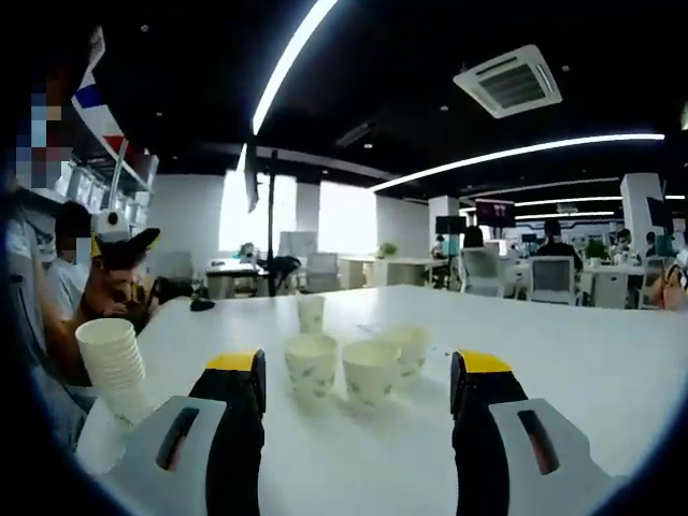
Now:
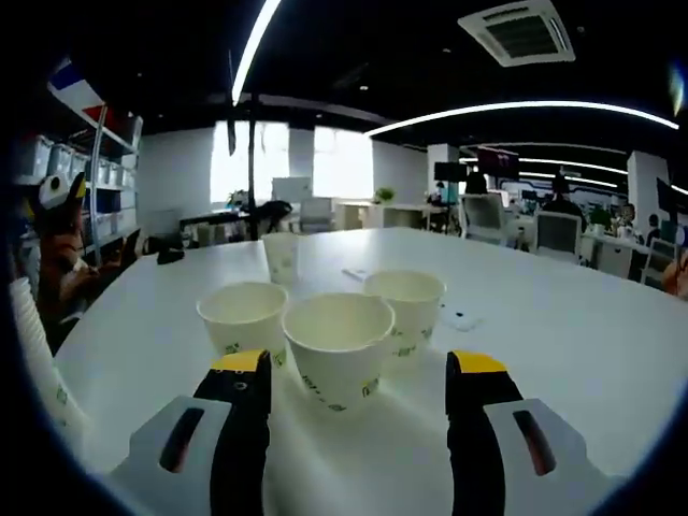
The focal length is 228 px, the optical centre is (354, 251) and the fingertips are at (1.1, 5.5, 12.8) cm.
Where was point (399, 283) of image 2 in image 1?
[409, 333]
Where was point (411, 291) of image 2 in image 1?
[417, 338]
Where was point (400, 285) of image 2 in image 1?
[410, 334]
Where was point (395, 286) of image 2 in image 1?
[404, 337]
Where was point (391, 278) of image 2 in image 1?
[401, 332]
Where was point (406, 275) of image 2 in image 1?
[414, 328]
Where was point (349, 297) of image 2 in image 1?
[372, 343]
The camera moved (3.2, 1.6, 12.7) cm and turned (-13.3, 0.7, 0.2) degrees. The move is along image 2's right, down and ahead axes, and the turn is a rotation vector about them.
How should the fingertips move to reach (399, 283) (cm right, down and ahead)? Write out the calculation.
Match in image 1: (409, 333)
Lens distortion: small
Without the rotation = (409, 333) rotated by (13.3, -0.7, -0.2) degrees = (403, 277)
Disparity in y = 277 − 283 = -6 px, too small to triangulate
Depth ≈ 20.4 cm
Right of the camera = (x − centre x) × depth / focal length = (399 − 354) × 20.4 / 228 = 4.0 cm
Down from the camera = (y − centre y) × depth / focal length = (283 − 251) × 20.4 / 228 = 2.9 cm
From the fingertips = (right, down, depth) − fingertips = (4.0, 2.9, 20.4) − (1.1, 5.5, 12.8) = (2.9, -2.6, 7.6) cm
Is that point where the fingertips would close? no
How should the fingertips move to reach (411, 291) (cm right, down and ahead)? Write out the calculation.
Match in image 1: (417, 338)
Lens distortion: too large to triangulate
Depth ≈ 19.9 cm
Right of the camera ≈ 5.1 cm
Down from the camera ≈ 3.7 cm
From the fingertips = (right, down, depth) − fingertips = (5.1, 3.7, 19.9) − (1.1, 5.5, 12.8) = (4.0, -1.8, 7.1) cm
Is that point where the fingertips would close? no
